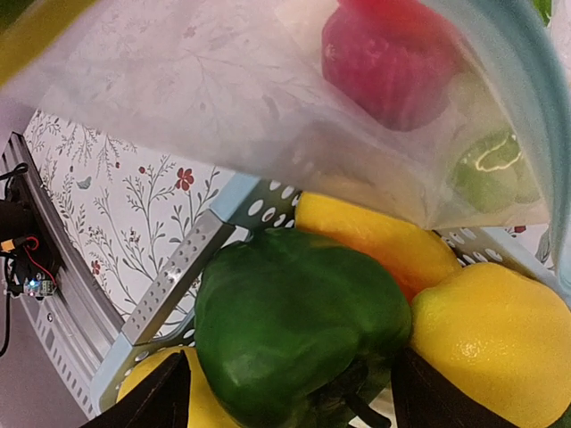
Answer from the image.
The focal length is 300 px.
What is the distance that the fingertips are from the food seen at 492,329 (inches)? 2.6
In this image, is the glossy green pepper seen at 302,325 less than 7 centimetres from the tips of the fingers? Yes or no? yes
